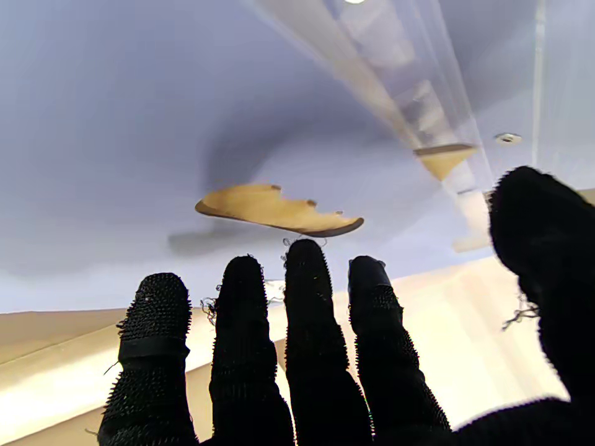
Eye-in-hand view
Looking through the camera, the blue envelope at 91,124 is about 0.105 meters away.
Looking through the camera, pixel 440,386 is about 0.431 meters away.
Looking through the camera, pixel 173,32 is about 0.082 meters away.
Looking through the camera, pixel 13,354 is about 0.376 meters away.
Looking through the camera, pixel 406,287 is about 0.493 meters away.
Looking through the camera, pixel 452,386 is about 0.434 meters away.
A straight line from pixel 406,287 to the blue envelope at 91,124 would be 0.466 meters long.
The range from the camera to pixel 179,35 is 0.083 meters.
